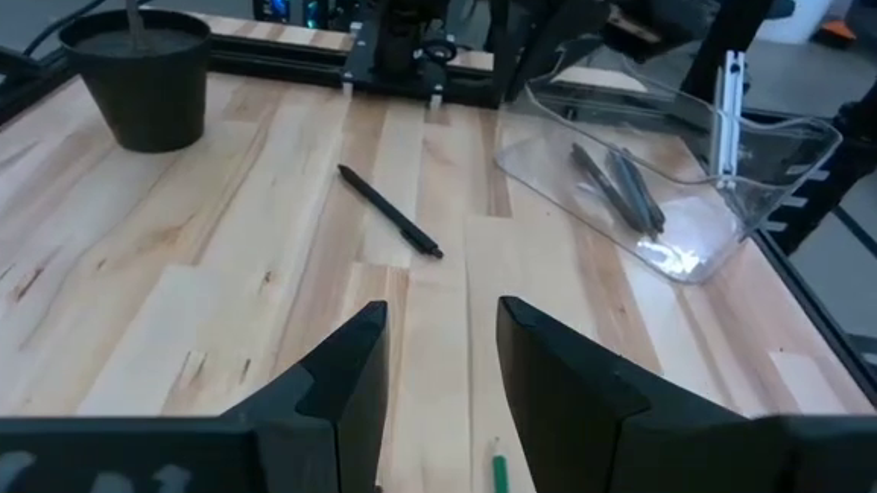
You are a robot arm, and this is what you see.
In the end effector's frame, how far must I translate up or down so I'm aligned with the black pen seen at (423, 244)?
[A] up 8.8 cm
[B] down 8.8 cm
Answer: B
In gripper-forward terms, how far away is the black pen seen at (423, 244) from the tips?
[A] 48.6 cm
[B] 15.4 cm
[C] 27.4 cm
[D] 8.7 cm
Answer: C
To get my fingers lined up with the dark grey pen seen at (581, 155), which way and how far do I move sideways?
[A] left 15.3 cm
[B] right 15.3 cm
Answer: B
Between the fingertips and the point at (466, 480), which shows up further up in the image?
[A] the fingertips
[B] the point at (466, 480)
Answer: A
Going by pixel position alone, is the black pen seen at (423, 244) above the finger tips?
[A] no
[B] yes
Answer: B
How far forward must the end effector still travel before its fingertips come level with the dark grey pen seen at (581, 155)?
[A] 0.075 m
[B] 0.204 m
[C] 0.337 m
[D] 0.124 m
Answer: C
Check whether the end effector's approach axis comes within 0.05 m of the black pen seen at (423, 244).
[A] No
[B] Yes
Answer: A
